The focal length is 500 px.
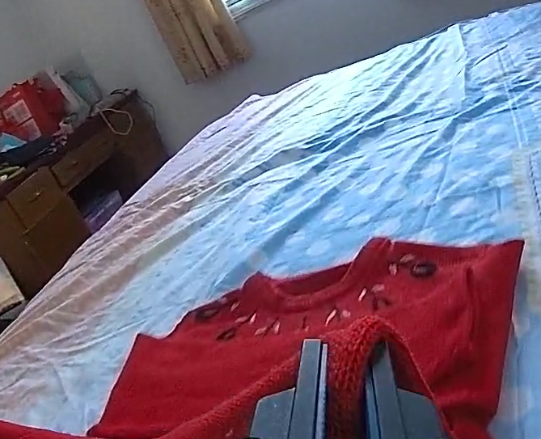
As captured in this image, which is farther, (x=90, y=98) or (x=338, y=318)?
(x=90, y=98)

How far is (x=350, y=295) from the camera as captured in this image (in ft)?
1.494

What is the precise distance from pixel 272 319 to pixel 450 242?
0.187m

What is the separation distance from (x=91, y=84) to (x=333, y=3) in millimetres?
1478

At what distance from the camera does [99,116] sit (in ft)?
7.857

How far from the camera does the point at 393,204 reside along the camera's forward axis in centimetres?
56.4

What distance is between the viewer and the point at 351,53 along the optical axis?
2190mm

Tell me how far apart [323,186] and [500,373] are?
47.2 centimetres

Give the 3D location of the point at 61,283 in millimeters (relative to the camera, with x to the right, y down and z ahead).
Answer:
(-403, 120, 891)

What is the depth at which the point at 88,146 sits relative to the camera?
2.299 m

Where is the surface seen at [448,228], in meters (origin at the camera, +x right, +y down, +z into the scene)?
(0.173, 0.009, 0.465)

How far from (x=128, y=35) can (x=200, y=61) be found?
0.515 m

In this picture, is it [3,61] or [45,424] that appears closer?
[45,424]

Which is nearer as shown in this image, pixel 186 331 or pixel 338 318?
pixel 338 318

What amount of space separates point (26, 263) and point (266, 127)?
138.6cm

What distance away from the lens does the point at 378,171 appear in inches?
26.14

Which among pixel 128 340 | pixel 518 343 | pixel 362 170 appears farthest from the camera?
pixel 362 170

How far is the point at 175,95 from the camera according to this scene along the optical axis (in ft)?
8.600

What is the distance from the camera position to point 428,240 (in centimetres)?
46.5

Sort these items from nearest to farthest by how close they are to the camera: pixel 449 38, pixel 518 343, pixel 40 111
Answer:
1. pixel 518 343
2. pixel 449 38
3. pixel 40 111

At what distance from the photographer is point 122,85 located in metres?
2.696

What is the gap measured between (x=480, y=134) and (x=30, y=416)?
69.4 centimetres

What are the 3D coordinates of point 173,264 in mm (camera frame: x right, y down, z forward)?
(-148, 68, 743)
